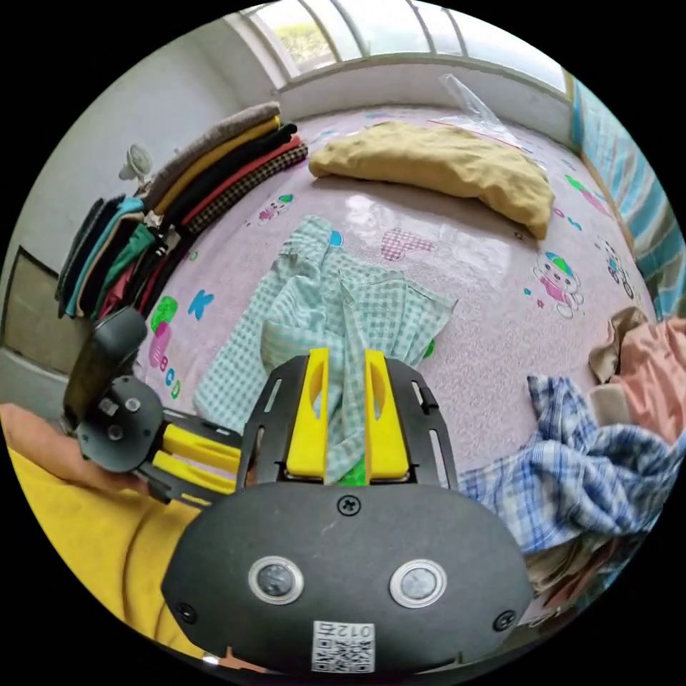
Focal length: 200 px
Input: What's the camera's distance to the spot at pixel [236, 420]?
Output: ~27 cm
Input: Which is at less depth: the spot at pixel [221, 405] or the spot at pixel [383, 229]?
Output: the spot at pixel [221, 405]
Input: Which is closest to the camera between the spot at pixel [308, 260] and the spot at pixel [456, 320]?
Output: the spot at pixel [456, 320]
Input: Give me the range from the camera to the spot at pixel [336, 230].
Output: ~38 cm
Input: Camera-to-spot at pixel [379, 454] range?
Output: ~6 cm
